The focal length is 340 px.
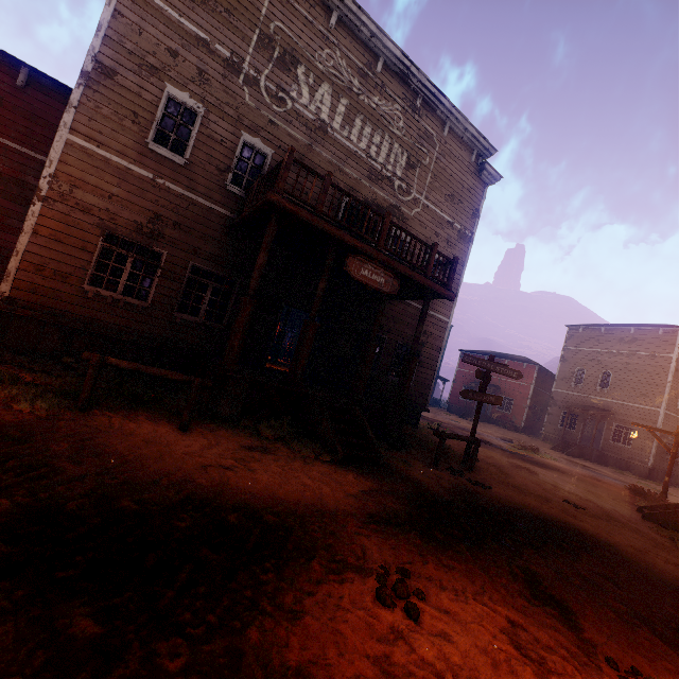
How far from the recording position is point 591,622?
3594mm

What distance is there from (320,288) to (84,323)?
18.8 feet

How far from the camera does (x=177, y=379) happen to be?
5812 mm

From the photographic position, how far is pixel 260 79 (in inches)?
383

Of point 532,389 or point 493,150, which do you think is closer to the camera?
point 493,150

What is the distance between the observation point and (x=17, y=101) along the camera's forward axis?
30.2ft

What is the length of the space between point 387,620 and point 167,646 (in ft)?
5.35

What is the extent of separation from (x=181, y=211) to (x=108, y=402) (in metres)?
5.43

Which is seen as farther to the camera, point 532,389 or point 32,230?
point 532,389

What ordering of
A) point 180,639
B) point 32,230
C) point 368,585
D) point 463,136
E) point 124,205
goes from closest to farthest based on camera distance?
point 180,639
point 368,585
point 32,230
point 124,205
point 463,136

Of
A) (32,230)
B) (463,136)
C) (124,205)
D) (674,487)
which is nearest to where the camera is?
(32,230)

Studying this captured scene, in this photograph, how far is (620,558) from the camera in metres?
5.91

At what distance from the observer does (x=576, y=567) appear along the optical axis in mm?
4934

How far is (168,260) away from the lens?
29.3ft

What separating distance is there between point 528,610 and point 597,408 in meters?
29.9

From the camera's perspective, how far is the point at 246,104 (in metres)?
9.62

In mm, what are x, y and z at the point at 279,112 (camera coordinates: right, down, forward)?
(-1789, -6760, 10133)

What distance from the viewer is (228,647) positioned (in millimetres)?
2086

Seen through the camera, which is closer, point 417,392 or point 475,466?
point 475,466

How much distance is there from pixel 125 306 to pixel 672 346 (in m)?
33.4

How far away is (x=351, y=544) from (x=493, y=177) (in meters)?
16.6

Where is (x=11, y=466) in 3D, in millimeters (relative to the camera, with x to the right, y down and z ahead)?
(-3191, 1232, 3299)

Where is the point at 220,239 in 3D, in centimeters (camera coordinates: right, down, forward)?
(-337, -283, 959)
